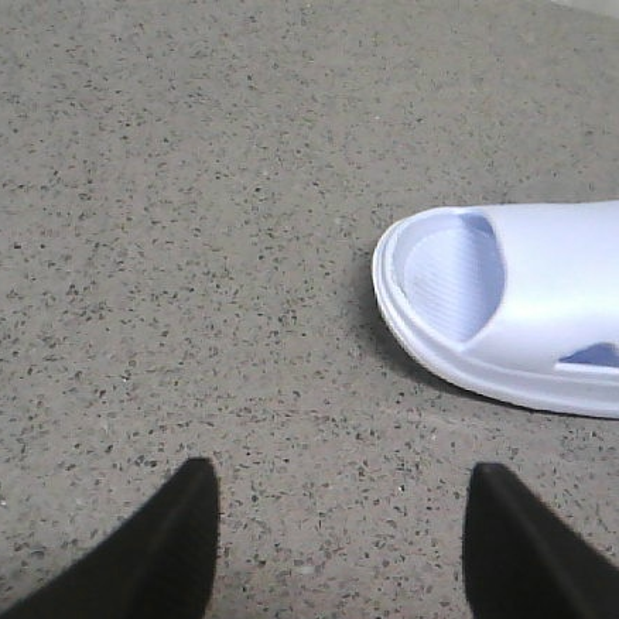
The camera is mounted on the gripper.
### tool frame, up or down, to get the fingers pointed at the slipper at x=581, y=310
down

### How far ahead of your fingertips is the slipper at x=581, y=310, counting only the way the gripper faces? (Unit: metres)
0.154 metres

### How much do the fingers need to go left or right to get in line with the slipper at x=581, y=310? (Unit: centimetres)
9.2 centimetres right

